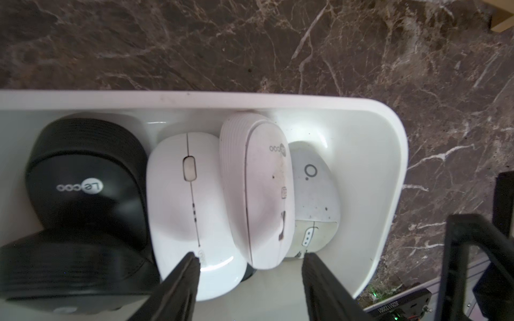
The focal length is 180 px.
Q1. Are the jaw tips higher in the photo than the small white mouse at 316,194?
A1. no

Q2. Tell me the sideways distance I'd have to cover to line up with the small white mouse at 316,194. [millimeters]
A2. 54mm to the right

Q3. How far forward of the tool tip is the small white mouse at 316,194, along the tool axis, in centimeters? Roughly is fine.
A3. 6cm

